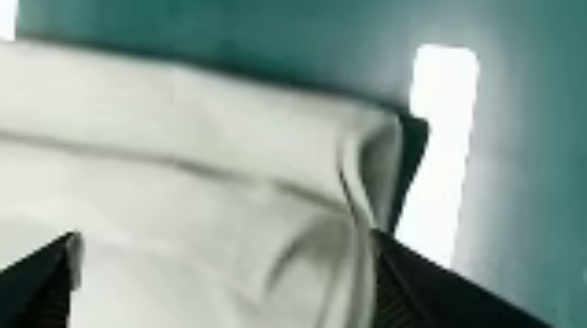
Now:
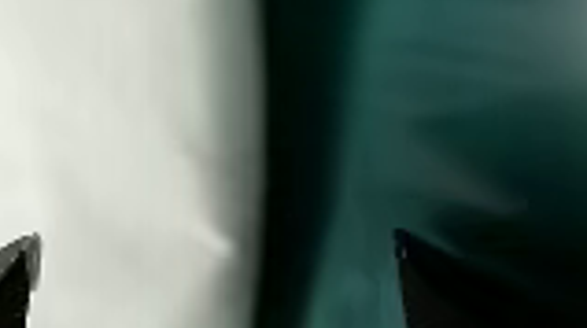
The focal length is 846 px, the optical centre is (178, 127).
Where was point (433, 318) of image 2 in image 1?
on the gripper
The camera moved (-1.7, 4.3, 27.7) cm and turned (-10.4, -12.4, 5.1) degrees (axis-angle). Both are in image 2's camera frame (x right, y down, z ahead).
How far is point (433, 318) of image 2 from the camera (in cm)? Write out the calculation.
Match in image 1: it moves with the camera, so can't triangulate
Estimated depth ≈ 14.4 cm
